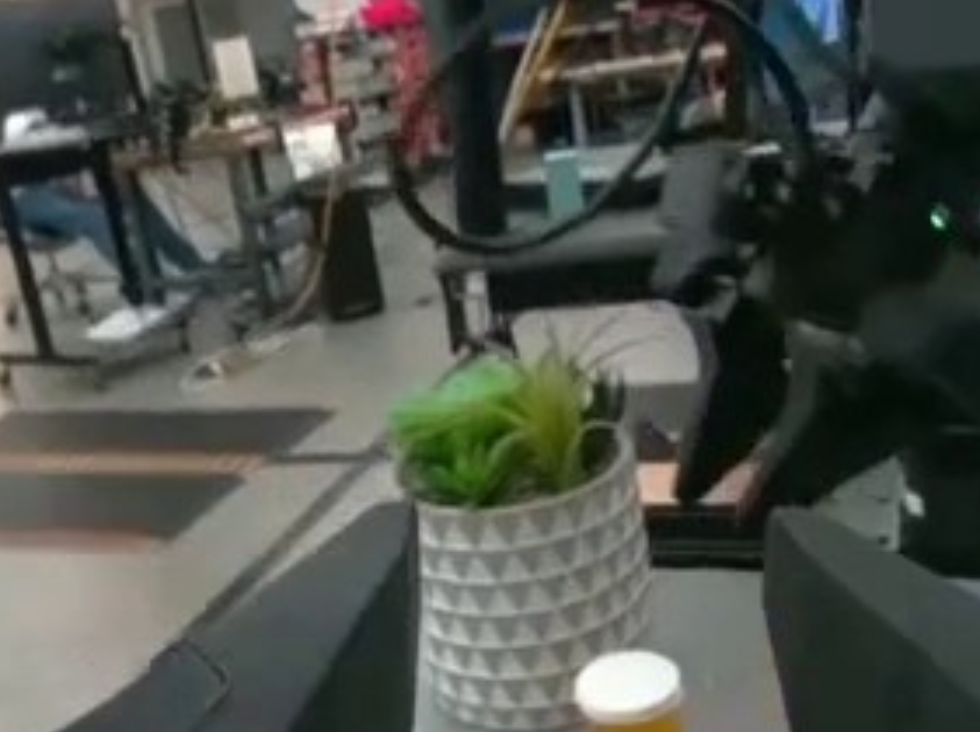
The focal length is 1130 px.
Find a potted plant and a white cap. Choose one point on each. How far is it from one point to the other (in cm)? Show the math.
Potted plant: at (510, 447), depth: about 53.7 cm
White cap: at (629, 681), depth: about 47.4 cm
Difference in the image plane: about 10.5 cm
Depth difference = 53.7 - 47.4 = 6.3 cm
Straight-line distance = sqrt(difference in the image plane^2 + depth difference^2) = sqrt(10.5^2 + 6.3^2) = 12.2 cm
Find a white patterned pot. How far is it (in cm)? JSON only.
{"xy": [535, 569], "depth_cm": 52.6}
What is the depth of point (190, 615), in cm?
238.4
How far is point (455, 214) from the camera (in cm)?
103.1
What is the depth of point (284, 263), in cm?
429.7
